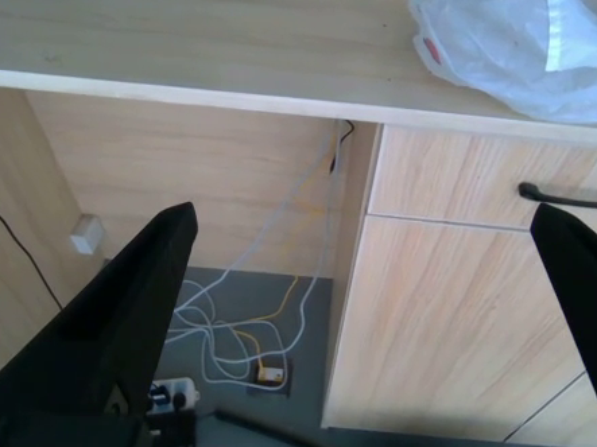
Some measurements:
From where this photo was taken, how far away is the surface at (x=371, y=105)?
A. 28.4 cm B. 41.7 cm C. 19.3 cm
B
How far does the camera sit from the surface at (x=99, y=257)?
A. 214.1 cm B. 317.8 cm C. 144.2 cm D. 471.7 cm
C
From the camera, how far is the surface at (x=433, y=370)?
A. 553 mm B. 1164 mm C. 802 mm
C
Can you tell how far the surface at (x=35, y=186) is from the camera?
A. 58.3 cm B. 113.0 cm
B
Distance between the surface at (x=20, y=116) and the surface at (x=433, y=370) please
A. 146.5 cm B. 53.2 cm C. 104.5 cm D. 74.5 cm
C
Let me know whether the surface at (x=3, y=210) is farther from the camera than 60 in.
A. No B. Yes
A
